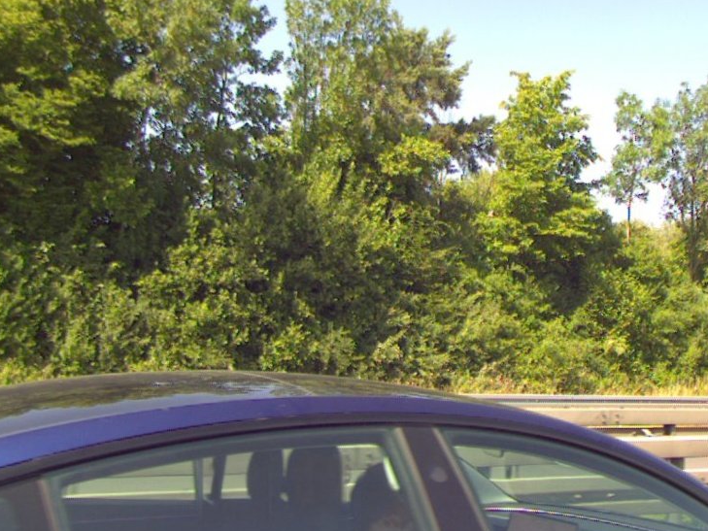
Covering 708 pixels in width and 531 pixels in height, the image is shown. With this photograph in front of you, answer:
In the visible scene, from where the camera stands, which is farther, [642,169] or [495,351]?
[642,169]

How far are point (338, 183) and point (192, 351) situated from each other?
20.5 ft

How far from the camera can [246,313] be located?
25814mm

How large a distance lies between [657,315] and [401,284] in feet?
36.2

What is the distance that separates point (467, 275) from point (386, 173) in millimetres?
4572

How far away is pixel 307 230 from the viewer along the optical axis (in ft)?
89.0

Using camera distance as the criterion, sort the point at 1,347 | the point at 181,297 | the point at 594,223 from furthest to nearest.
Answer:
1. the point at 594,223
2. the point at 181,297
3. the point at 1,347

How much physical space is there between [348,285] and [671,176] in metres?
17.7

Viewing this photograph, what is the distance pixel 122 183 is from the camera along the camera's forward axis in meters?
24.3

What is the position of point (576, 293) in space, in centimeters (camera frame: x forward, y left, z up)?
(3316, -776, -97)

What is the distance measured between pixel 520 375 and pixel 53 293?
14032 mm

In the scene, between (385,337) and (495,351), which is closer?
(385,337)

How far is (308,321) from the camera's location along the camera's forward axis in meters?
26.4

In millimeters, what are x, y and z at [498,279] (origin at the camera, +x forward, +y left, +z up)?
(31376, -4750, -449)

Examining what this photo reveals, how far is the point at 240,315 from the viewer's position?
84.6 feet

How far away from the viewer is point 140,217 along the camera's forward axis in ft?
85.3

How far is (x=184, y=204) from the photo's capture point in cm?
2541

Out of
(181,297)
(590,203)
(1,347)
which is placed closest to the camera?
(1,347)

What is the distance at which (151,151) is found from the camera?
27.4 m

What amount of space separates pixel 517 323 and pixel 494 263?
2152mm

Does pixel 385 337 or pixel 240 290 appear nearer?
pixel 240 290

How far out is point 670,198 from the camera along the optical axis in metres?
38.4

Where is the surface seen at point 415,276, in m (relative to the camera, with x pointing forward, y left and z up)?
(29.79, -1.91, -0.35)
